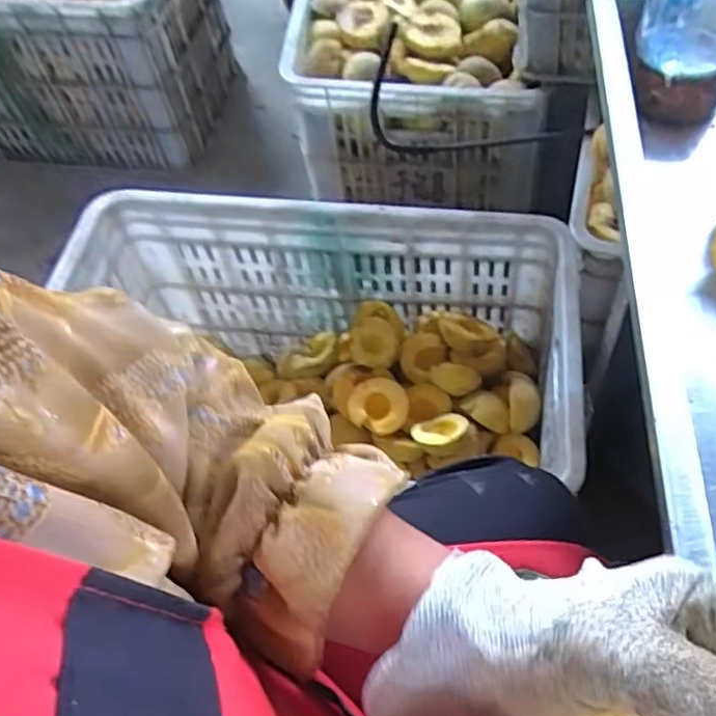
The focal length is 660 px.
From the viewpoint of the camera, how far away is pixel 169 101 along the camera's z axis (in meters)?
1.24

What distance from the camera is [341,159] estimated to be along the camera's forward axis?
41.07 inches

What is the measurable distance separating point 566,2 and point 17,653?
3.018 ft

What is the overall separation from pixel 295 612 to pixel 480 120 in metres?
0.85

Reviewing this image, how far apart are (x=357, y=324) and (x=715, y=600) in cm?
68.5

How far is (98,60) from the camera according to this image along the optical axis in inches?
47.02

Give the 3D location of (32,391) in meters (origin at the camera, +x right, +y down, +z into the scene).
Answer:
(-0.085, 0.012, 0.201)

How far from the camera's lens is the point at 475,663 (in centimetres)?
19.8

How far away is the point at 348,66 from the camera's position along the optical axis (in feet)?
3.29

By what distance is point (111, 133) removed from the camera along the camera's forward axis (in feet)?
4.26

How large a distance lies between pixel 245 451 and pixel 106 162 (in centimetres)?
119.8

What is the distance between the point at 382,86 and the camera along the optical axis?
3.054 ft

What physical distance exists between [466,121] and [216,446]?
0.80 m

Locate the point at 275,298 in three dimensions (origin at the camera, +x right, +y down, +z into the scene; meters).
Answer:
(-0.091, -0.064, 0.898)

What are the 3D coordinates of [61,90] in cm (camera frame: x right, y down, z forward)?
(-44.2, -39.8, 124.3)

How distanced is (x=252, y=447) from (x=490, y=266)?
0.59 m

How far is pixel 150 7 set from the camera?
1.15 metres

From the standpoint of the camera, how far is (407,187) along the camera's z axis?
107.4 centimetres
